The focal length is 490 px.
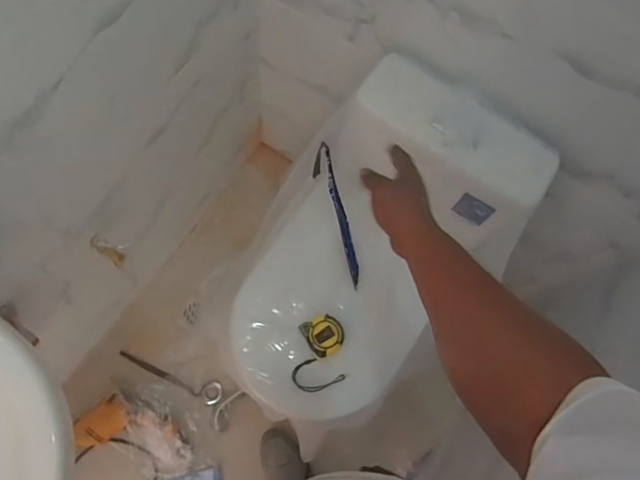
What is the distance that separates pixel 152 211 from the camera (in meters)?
1.152

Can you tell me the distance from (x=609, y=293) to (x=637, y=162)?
29.5 cm

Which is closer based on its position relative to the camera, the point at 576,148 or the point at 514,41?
the point at 514,41

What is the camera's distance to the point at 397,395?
1.302 meters

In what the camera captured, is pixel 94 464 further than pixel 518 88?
Yes

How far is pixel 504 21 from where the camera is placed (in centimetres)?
74.1

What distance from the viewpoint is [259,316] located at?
0.919 meters

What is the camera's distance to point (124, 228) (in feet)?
3.439

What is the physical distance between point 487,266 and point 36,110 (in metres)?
0.796

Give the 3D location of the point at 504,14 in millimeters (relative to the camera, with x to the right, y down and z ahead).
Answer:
(272, -334, 735)

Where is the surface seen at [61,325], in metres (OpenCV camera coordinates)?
(-0.571, 0.189, 1.066)

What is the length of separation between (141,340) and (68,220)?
57.3 centimetres

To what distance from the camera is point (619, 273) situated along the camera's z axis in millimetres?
1019

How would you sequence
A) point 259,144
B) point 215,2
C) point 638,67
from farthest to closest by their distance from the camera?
point 259,144 → point 215,2 → point 638,67

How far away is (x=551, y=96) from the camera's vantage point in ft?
2.613

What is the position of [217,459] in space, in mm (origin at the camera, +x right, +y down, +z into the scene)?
(-262, 560, 1242)

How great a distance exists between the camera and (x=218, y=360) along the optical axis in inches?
50.25

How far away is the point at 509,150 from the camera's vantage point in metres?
0.822

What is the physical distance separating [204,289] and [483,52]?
91.2 cm

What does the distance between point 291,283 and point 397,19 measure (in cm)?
50.4

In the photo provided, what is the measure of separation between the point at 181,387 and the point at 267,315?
19.37 inches

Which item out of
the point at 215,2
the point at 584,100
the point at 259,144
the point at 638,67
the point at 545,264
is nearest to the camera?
the point at 638,67
